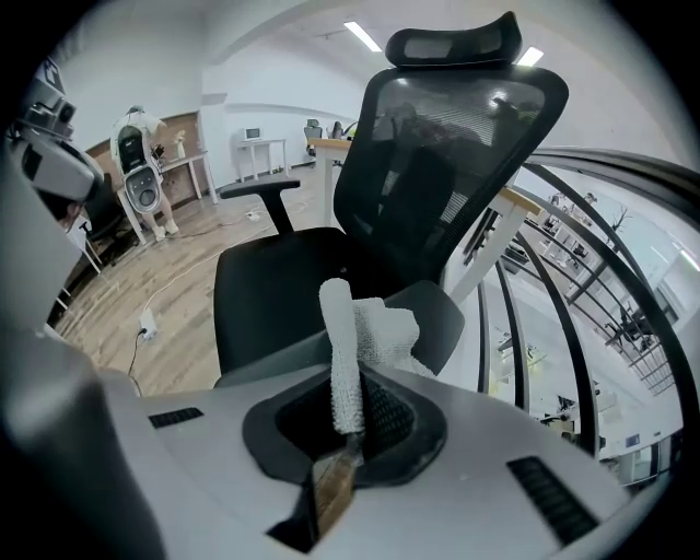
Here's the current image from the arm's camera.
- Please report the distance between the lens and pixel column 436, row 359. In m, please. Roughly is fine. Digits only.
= 0.12
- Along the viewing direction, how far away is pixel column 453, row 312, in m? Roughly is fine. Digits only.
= 0.16
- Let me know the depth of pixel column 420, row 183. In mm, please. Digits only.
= 296
